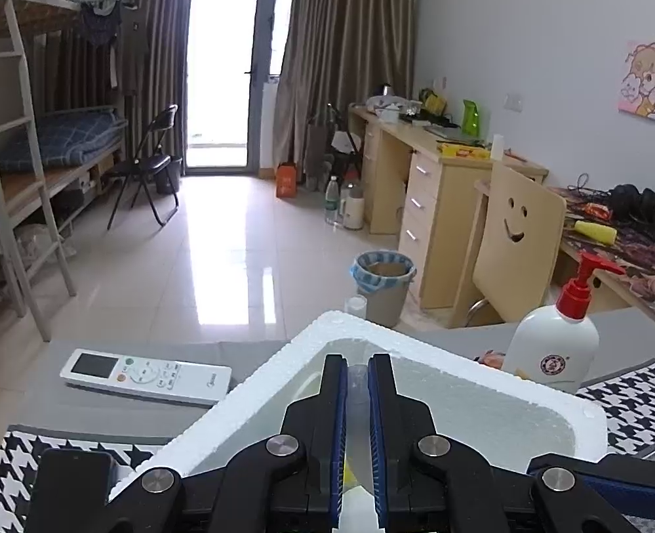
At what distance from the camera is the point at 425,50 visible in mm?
2934

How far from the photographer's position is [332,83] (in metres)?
3.21

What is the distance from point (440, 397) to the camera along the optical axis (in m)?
0.21

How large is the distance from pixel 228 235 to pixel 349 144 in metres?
1.11

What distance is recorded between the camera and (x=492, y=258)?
1153 millimetres

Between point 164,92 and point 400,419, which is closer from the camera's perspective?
point 400,419

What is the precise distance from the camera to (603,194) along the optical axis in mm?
1179

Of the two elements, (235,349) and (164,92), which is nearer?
(235,349)

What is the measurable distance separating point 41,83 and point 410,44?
335.3 cm

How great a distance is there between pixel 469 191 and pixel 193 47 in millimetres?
2816

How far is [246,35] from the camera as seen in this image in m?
3.10

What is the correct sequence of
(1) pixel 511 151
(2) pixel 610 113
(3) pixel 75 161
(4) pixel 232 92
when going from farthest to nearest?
(4) pixel 232 92 → (3) pixel 75 161 → (1) pixel 511 151 → (2) pixel 610 113

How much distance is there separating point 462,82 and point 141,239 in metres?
2.31

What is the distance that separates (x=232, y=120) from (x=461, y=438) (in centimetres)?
364.9

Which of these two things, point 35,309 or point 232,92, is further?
point 232,92

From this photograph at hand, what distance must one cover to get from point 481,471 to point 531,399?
0.14 m

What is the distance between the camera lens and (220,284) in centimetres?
195.6

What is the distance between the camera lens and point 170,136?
10.468ft

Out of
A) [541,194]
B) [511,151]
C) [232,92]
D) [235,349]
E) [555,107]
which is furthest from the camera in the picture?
[232,92]

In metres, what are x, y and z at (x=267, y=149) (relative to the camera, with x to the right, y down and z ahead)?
(-0.549, -1.056, 3.540)

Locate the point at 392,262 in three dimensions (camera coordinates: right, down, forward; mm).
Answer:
(282, -18, 1746)

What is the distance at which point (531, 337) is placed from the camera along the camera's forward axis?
0.30 m

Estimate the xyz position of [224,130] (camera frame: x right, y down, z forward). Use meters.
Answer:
(-0.951, -1.226, 3.466)
